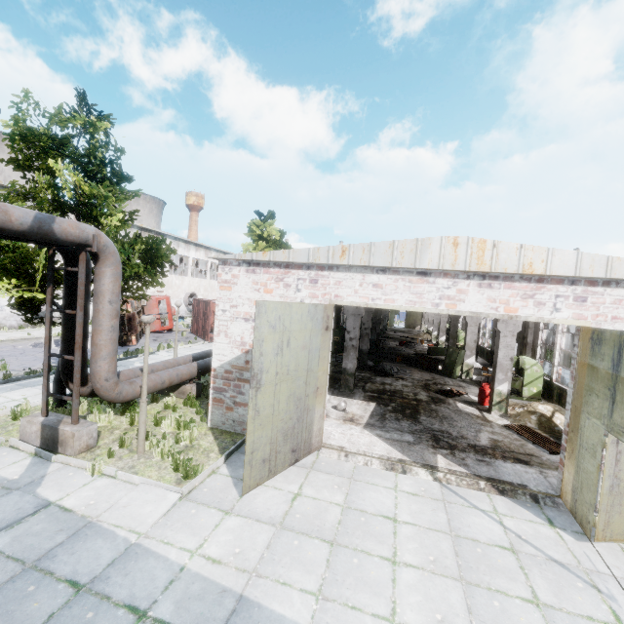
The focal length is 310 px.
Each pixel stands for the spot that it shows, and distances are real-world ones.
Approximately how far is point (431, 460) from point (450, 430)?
259 cm

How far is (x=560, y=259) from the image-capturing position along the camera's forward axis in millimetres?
6641

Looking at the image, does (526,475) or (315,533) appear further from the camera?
(526,475)

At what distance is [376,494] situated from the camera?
6.70 m

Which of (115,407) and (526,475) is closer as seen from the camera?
(526,475)

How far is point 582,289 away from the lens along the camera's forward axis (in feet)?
22.1

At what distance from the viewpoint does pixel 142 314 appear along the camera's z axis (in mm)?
25250

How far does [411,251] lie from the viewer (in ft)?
24.4

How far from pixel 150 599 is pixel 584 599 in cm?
618

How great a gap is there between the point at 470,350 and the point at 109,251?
1769 cm

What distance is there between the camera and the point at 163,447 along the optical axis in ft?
24.5

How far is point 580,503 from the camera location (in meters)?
6.08

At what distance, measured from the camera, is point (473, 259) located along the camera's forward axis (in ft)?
23.3

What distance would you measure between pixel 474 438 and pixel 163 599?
9.11 metres

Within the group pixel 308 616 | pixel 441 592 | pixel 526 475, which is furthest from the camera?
pixel 526 475

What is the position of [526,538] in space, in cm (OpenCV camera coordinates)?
(395, 418, 575)

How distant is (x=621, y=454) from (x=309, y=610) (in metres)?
5.88

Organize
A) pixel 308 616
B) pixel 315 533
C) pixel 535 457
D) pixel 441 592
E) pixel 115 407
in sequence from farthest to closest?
pixel 115 407
pixel 535 457
pixel 315 533
pixel 441 592
pixel 308 616

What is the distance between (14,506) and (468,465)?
31.7 feet

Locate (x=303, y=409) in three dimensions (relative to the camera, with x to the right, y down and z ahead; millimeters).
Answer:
(-200, 2338, 7520)

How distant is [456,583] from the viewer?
4695 mm

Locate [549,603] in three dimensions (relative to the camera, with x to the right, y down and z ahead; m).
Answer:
(3.42, 4.20, 4.50)

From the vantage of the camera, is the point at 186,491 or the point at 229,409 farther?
the point at 229,409
